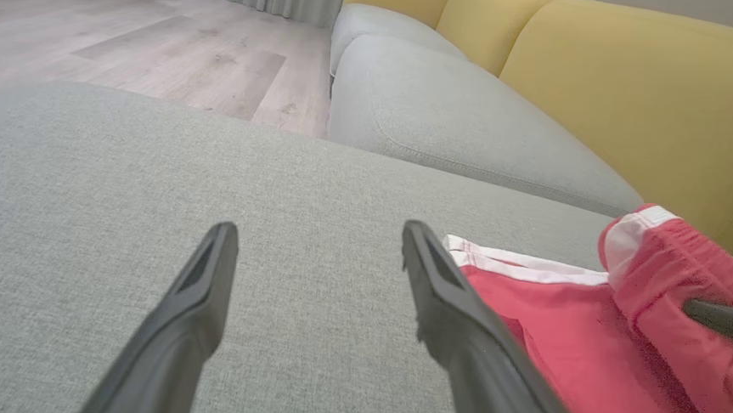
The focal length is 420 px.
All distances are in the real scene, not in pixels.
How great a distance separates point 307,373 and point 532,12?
1742mm

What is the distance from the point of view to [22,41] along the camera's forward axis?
4.394 ft

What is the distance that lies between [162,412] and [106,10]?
2573 millimetres

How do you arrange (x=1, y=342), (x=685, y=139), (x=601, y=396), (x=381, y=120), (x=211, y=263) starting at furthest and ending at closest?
1. (x=685, y=139)
2. (x=381, y=120)
3. (x=601, y=396)
4. (x=1, y=342)
5. (x=211, y=263)

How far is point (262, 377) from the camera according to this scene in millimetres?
201

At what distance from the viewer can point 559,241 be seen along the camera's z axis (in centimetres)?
41.7

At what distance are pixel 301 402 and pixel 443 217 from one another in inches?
8.87

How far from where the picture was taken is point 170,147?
34.7 centimetres

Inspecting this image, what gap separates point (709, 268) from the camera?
236 mm

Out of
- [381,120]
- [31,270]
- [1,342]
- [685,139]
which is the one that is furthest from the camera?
[685,139]

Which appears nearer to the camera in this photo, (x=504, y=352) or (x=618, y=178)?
(x=504, y=352)

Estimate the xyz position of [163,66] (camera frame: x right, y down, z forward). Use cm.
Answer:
(-80.7, -55.9, 155.9)

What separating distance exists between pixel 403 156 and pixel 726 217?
54.8 cm

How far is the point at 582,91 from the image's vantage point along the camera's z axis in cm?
115.6

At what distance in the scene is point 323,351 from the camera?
22.4cm

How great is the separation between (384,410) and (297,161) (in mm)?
250

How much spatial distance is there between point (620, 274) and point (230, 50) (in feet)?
7.014

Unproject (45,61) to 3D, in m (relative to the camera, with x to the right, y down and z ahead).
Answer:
(-1.085, -0.493, 1.263)

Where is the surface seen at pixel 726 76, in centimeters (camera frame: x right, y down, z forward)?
(64.1, -23.3, 78.7)

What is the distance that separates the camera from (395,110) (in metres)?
0.774

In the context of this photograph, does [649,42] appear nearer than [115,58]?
Yes

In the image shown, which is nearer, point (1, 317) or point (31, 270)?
point (1, 317)

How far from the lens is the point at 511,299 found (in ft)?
0.946
